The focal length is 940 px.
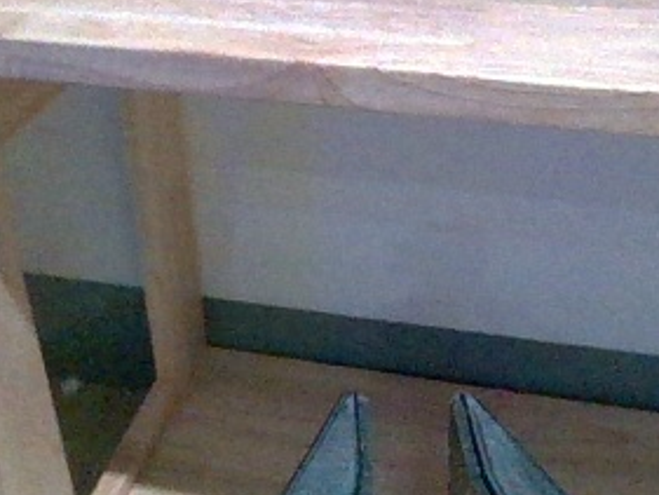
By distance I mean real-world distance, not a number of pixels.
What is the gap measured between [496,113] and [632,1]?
0.311 ft

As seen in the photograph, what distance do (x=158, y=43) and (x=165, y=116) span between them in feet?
1.152

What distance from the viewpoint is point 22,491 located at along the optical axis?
52.6cm

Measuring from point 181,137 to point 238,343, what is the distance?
0.201 meters

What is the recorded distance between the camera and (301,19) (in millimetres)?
345

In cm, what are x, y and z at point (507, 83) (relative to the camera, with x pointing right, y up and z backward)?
(5.7, 5.3, -30.0)

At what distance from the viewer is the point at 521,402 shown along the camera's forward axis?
0.742 meters

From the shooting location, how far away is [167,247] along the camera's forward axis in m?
0.723

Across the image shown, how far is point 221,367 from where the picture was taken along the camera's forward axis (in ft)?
2.592

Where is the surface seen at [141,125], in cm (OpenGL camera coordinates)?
(-13.2, 8.6, -65.4)

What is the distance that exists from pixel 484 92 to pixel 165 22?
0.123 meters

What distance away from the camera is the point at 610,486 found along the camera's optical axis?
67.2cm

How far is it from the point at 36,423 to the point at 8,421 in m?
0.032

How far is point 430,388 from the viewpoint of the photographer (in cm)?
76.2

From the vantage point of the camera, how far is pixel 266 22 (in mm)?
343

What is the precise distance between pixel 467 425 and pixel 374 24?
265 millimetres

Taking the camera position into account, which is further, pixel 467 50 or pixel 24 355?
pixel 24 355

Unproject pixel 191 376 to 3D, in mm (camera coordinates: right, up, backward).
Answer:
(-115, -107, -781)

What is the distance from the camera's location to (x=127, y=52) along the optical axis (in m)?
0.327
